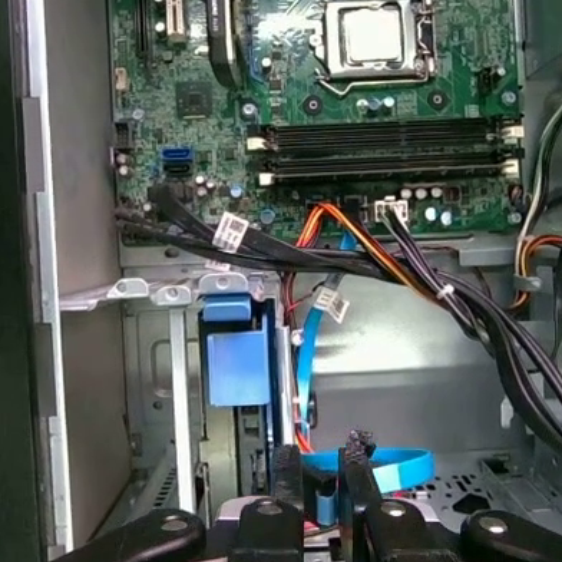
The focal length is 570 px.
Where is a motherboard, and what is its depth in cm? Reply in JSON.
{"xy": [313, 48], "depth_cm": 34.0}
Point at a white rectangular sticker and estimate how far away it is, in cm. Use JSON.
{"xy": [231, 230], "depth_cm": 27.0}
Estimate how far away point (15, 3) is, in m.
0.187
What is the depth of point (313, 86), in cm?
34.0
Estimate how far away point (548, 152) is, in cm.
33.7
